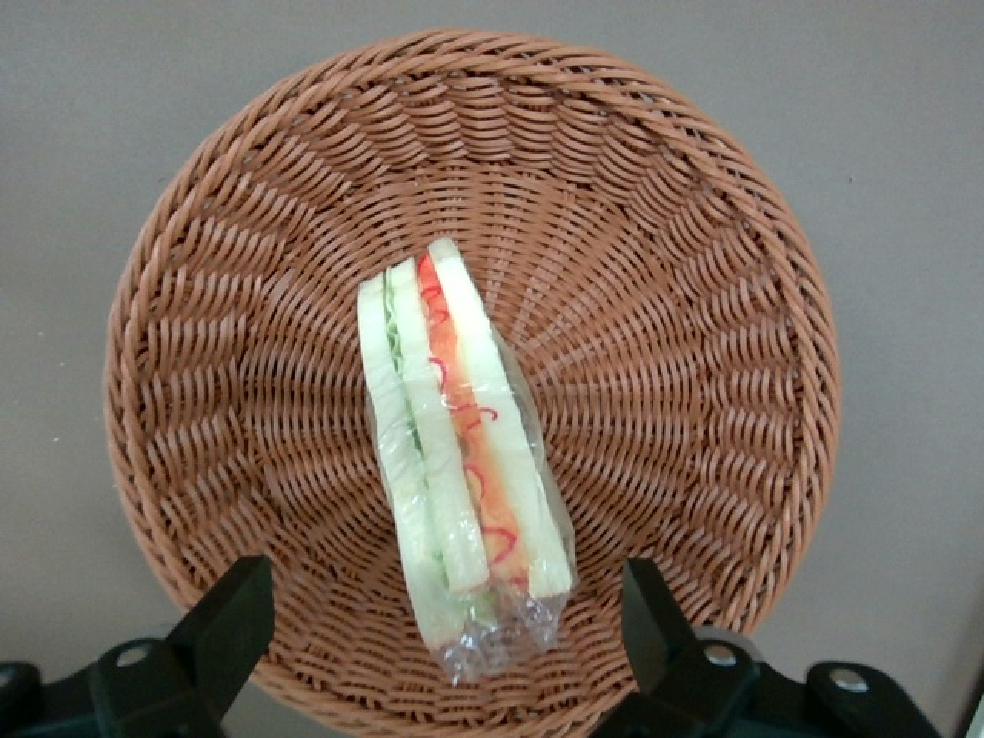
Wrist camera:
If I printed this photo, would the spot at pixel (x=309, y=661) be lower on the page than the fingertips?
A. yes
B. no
A.

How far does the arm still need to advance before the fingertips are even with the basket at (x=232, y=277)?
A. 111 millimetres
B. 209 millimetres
A.

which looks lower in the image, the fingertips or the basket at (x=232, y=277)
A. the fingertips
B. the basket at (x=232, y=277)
A.

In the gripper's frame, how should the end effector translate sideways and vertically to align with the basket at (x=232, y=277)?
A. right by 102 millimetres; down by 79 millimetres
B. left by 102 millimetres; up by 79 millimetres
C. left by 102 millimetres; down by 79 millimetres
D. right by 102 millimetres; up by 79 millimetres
B.

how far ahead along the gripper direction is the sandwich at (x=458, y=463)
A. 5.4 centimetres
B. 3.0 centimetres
B.

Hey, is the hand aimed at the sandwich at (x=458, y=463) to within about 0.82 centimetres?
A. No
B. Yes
A.

